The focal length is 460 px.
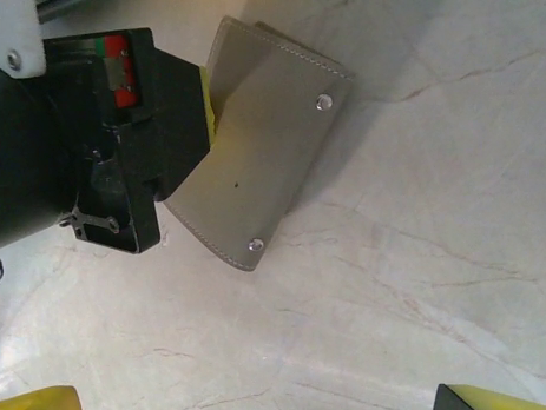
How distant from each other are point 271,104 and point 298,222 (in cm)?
6.0

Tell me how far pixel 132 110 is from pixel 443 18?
13.4 cm

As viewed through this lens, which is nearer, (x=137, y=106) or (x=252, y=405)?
(x=137, y=106)

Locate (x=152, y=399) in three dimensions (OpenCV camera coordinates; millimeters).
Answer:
(-78, 127, 289)

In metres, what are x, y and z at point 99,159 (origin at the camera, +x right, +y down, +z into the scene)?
(-0.054, -0.014, 0.142)

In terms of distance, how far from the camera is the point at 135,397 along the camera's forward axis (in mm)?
296

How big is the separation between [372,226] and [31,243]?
26.7 centimetres

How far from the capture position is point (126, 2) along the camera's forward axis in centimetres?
28.5

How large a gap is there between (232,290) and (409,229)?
0.102m

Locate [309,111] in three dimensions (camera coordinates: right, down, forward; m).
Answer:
(0.017, -0.044, 0.225)

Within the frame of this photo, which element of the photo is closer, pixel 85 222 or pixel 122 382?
pixel 85 222

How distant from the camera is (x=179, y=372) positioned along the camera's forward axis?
0.906 ft

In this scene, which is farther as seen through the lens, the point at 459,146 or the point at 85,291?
the point at 85,291

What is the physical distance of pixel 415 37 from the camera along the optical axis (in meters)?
0.202

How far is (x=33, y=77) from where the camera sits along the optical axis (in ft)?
0.470

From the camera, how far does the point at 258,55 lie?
23.4 centimetres

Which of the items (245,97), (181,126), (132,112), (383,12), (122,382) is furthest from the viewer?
(122,382)

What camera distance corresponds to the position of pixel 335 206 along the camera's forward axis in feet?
0.730

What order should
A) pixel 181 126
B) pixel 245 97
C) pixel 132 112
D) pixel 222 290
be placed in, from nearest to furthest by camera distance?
pixel 132 112 → pixel 181 126 → pixel 245 97 → pixel 222 290

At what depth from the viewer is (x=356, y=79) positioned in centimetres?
21.5

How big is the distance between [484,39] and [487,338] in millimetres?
120

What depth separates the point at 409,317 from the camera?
0.207m

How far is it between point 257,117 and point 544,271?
0.467ft
